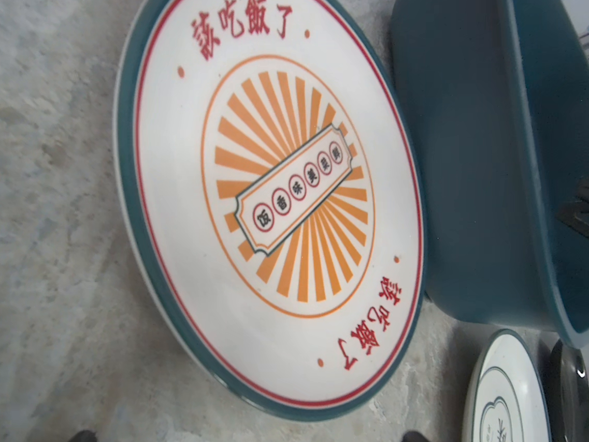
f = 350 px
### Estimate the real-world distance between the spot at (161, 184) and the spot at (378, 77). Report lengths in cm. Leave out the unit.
14.9

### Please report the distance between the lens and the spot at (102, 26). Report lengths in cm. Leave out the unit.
11.4

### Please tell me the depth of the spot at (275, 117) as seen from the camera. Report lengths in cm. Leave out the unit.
16.4

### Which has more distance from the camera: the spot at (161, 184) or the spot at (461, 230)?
spot at (461, 230)

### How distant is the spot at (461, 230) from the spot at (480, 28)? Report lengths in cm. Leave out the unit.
10.1

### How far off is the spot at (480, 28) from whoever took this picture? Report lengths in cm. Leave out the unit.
20.6

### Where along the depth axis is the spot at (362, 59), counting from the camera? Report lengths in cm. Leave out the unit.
20.5

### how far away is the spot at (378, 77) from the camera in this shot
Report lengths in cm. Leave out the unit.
21.2

